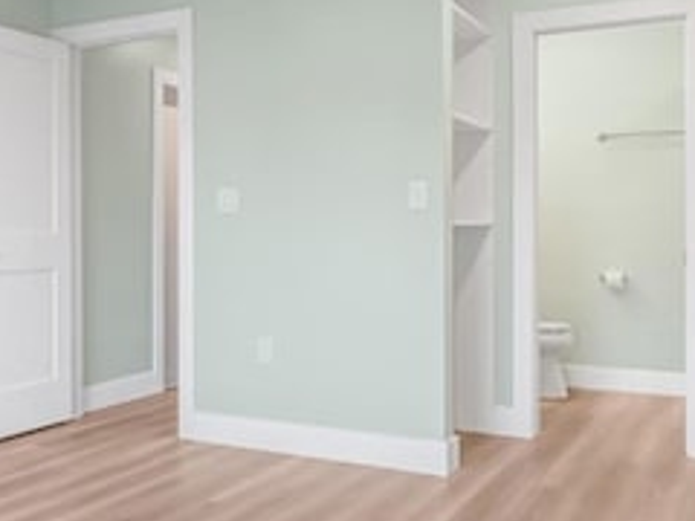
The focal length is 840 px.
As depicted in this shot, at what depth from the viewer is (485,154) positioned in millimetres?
4363

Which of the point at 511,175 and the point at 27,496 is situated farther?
the point at 511,175

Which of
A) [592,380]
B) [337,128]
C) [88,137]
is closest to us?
[337,128]

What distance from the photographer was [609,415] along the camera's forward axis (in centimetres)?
490

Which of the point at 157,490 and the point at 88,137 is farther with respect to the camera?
the point at 88,137

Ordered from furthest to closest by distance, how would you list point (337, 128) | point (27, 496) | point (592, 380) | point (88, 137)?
point (592, 380) > point (88, 137) > point (337, 128) > point (27, 496)

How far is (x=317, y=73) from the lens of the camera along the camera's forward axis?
3883 mm

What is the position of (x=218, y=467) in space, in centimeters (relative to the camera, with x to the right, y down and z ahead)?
(-58, 91, 364)

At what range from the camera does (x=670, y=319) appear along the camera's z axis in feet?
18.5

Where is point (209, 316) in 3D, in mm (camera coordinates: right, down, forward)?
(-698, 280, 4119)

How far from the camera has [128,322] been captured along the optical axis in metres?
5.14

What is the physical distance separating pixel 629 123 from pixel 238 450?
11.6ft

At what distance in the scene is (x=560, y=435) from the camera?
14.4 feet

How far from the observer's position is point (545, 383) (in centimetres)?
546

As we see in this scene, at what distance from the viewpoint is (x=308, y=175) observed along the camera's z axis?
3907 mm

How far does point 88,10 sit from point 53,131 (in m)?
0.70

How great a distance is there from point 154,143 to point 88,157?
2.20ft

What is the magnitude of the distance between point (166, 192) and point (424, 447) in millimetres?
2899

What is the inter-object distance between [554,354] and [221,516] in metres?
2.99

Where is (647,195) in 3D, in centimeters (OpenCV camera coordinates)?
(195, -43, 575)

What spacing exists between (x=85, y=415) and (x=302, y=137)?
2.07 metres

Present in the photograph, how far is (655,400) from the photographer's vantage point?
17.7 feet

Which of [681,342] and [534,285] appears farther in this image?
[681,342]
